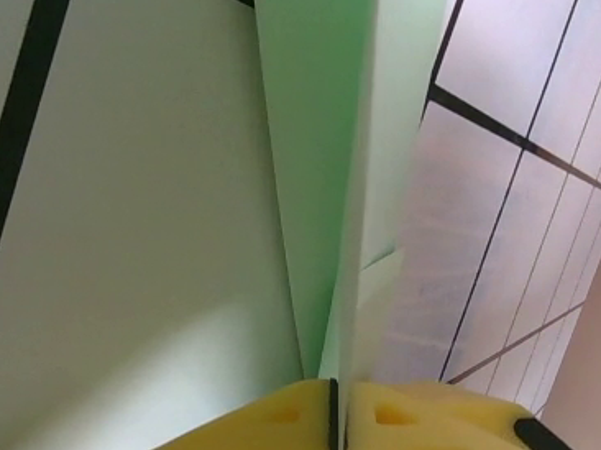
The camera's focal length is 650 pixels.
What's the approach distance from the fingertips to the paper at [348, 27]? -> Estimated 1.3 in.
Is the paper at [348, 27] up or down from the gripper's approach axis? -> It's up.
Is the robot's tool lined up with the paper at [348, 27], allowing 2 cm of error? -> no
